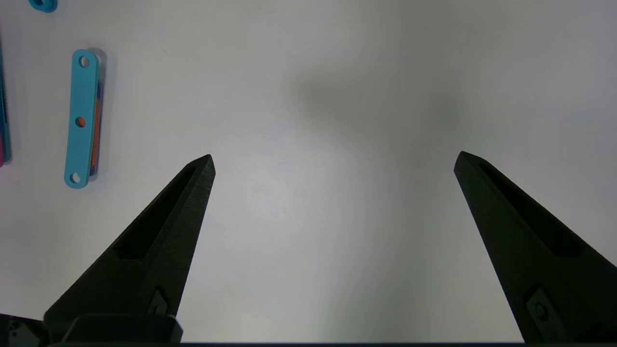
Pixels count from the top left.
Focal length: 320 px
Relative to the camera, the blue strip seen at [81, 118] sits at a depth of 0.269 m.
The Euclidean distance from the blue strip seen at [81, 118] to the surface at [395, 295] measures 0.325 m.
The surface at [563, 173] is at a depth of 0.272 m.
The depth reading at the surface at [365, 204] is 0.283 m.
